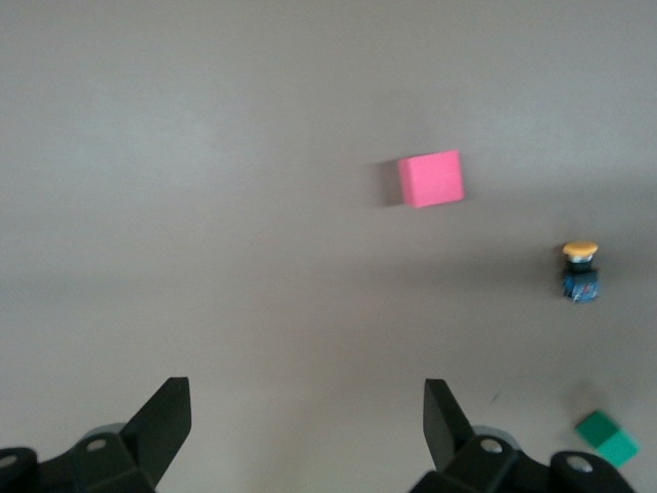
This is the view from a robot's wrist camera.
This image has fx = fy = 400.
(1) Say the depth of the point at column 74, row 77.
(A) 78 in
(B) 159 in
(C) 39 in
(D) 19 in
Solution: D
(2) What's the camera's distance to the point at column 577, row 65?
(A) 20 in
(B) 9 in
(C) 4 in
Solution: A
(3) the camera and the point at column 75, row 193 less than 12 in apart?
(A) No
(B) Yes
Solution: A
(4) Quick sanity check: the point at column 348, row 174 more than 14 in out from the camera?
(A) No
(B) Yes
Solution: B
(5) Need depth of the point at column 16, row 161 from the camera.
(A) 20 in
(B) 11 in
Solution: A
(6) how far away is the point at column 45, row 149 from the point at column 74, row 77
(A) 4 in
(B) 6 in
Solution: A
